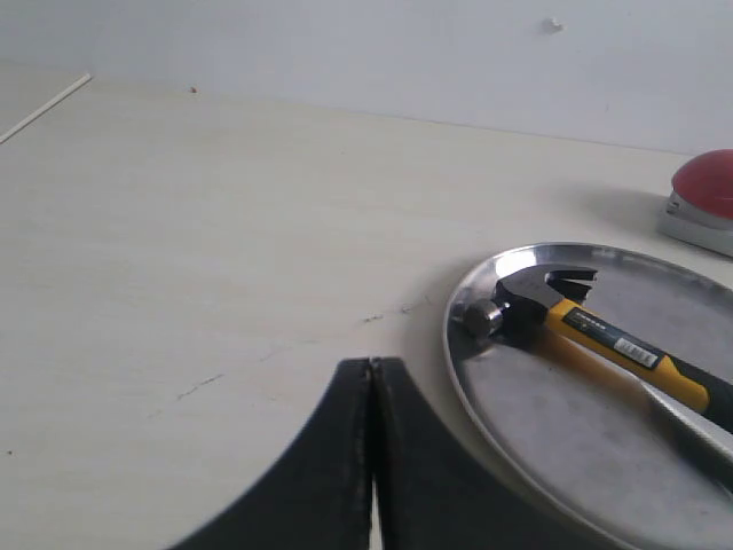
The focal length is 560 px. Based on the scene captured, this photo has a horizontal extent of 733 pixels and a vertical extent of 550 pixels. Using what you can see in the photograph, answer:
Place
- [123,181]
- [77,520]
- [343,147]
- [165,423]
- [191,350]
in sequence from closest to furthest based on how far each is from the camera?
1. [77,520]
2. [165,423]
3. [191,350]
4. [123,181]
5. [343,147]

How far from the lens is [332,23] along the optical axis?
0.598m

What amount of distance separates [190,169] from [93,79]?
0.784 feet

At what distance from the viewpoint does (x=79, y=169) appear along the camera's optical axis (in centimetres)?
47.4

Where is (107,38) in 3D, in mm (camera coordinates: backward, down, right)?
(-617, -229, -279)

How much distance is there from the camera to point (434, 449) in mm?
80

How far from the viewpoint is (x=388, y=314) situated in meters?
0.368

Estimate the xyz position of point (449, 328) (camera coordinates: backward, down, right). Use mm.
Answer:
(-349, 49, 53)

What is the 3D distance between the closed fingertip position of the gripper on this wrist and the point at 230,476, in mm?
174

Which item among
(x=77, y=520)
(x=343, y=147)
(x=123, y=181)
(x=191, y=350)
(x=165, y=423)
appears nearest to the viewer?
(x=77, y=520)

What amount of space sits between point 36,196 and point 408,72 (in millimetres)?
388

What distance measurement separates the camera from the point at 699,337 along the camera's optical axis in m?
0.384

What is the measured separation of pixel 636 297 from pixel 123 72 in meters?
0.570

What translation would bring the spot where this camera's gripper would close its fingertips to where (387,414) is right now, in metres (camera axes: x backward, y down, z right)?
(0.029, -0.005, 0.002)

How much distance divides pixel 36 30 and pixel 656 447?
2.259 ft

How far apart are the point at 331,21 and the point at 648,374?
46.4 cm

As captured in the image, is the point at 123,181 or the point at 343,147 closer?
the point at 123,181

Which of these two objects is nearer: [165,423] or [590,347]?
[165,423]

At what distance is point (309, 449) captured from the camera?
0.264ft

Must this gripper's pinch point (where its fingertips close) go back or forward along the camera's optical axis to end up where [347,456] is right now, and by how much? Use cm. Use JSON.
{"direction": "back", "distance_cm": 4.1}

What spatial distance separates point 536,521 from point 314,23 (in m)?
0.604

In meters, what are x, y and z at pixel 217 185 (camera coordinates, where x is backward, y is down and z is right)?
(-0.477, -0.055, -0.124)

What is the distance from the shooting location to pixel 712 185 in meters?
0.489

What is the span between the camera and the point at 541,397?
1.057ft

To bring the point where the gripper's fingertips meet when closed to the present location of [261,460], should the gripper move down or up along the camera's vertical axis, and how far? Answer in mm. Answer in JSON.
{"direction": "down", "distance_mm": 69}

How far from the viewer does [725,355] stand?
371 millimetres

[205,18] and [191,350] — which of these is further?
[205,18]
